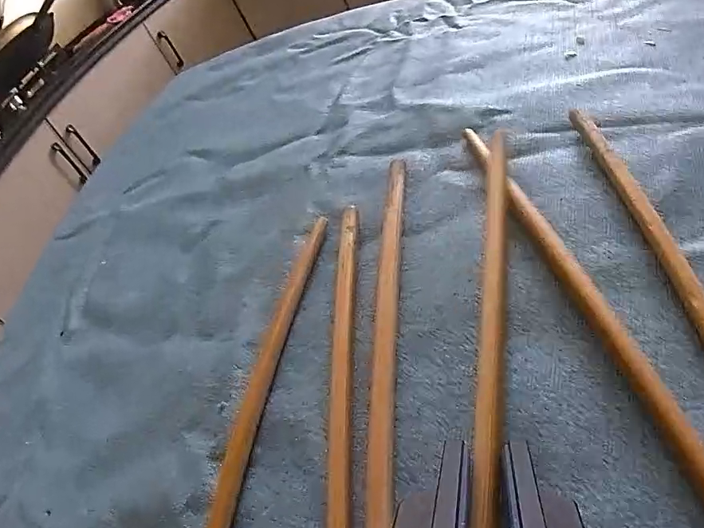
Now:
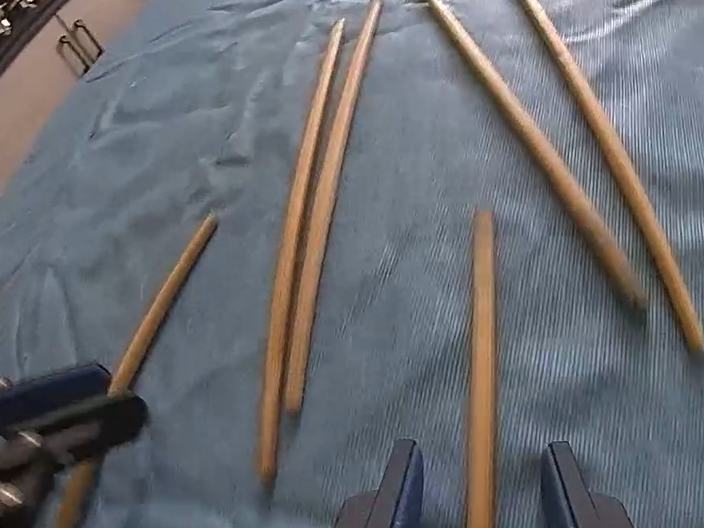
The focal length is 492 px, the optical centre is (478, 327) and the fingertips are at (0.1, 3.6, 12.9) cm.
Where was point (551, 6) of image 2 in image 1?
[650, 182]
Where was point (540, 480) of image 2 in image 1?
out of view
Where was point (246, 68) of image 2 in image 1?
[234, 274]
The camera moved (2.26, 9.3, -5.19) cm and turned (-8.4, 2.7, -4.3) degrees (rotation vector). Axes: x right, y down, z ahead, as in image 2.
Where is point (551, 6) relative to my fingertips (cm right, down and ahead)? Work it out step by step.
Match in image 1: (650, 182)
Lens distortion: too large to triangulate
Estimated depth ≈ 21.4 cm
Right of the camera ≈ 3.8 cm
Down from the camera ≈ -16.7 cm
Offset = (right, down, depth) - fingertips = (3.8, -16.7, 21.4) - (0.1, 3.6, 12.9) = (3.7, -20.3, 8.5) cm
Would closing now pinch that exact spot? no
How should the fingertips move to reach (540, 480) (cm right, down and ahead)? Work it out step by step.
Match in image 1: out of view, so can't triangulate
Estimated depth ≈ 12.4 cm
Right of the camera = (x - centre x) · depth / focal length = (540 - 478) · 12.4 / 492 = 1.6 cm
Down from the camera = (y - centre y) · depth / focal length = (480 - 327) · 12.4 / 492 = 3.9 cm
Offset = (right, down, depth) - fingertips = (1.6, 3.9, 12.4) - (0.1, 3.6, 12.9) = (1.5, 0.3, -0.5) cm
Would closing now pinch that exact spot? yes
